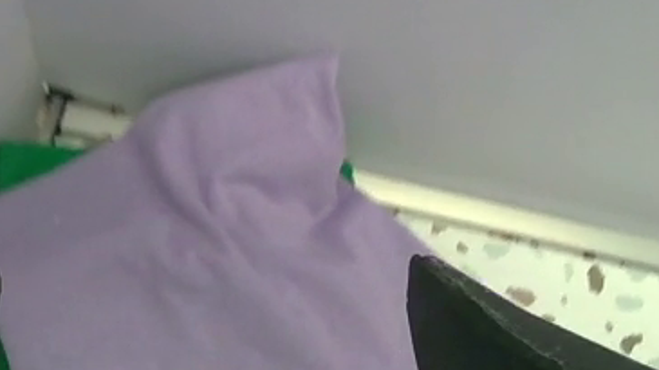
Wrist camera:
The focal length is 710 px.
How far apart are the fingertips and the purple cloth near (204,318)?
Approximately 240 millimeters.

